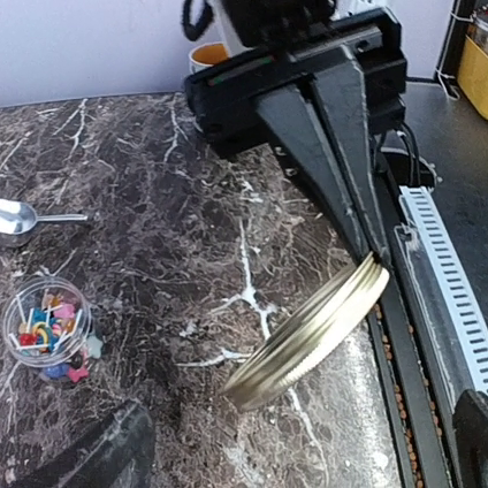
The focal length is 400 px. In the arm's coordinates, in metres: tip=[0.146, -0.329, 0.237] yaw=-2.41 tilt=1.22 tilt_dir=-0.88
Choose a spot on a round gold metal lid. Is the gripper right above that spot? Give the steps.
Round gold metal lid: pixel (318, 327)
Where the gripper would land: below the image
Error right in the image ≈ 0.005 m
Error up in the image ≈ 0.031 m
Image right, in the arm's axes = (cos(yaw), sin(yaw)) = (cos(-2.41), sin(-2.41)) = (-0.744, -0.668)
Image up, in the arm's axes = (-sin(yaw), cos(yaw)) = (0.668, -0.744)
Move = error right × image right + error up × image up = 0.005 × (-0.744, -0.668) + 0.031 × (0.668, -0.744) = (0.017, -0.026) m
Goal = tip + move = (0.146, -0.329) + (0.017, -0.026) = (0.163, -0.355) m
Length of the move = √(0.017² + (-0.026)²) = 0.031 m
Lined up (within 0.02 m)? 0.031 ≥ 0.02, so no
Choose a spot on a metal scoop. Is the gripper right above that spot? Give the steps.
Metal scoop: pixel (5, 222)
Where the gripper would land: below the image
Error right in the image ≈ -0.316 m
Error up in the image ≈ 0.224 m
Image right, in the arm's axes = (cos(yaw), sin(yaw)) = (cos(-2.41), sin(-2.41)) = (-0.744, -0.668)
Image up, in the arm's axes = (-sin(yaw), cos(yaw)) = (0.668, -0.744)
Move = error right × image right + error up × image up = -0.316 × (-0.744, -0.668) + 0.224 × (0.668, -0.744) = (0.385, 0.044) m
Goal = tip + move = (0.146, -0.329) + (0.385, 0.044) = (0.531, -0.285) m
Length of the move = √(0.385² + 0.044²) = 0.388 m
Lined up (within 0.02 m)? 0.388 ≥ 0.02, so no
